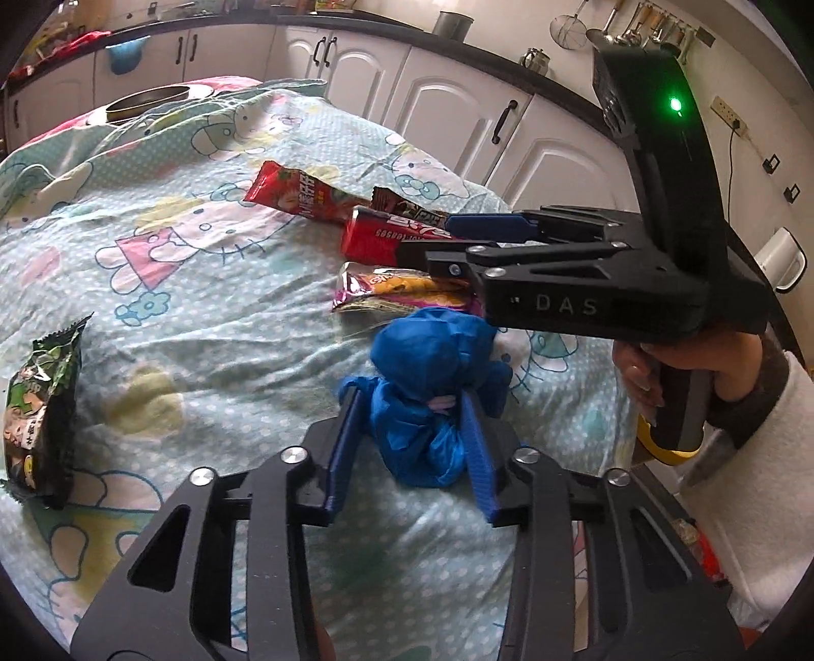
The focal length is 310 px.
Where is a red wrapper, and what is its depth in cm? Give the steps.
Location: (371, 237)
Edges: (390, 266), (402, 217)
Size in pixels = sqrt((402 - 390)^2 + (266 - 217)^2) = 50 px
True size: about 2.7 cm
Depth = focal length * true size / size in pixels = 310 * 2.7 / 50 = 16.7 cm
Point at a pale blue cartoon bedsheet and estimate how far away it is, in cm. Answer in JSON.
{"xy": [216, 350], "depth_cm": 11.2}
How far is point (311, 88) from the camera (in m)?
0.367
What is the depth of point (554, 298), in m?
0.092
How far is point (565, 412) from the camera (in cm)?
15.7
